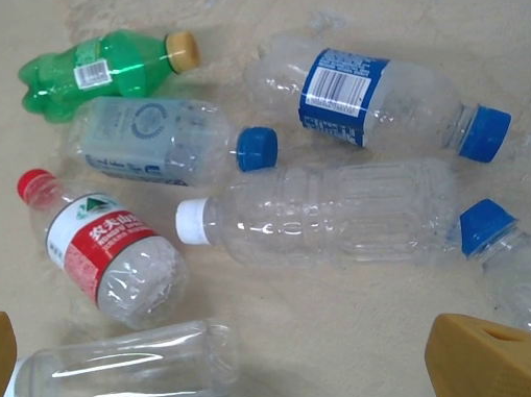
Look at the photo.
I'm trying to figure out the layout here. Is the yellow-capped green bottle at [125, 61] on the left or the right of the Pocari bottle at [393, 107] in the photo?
Left

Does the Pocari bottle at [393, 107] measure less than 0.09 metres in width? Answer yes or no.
Yes

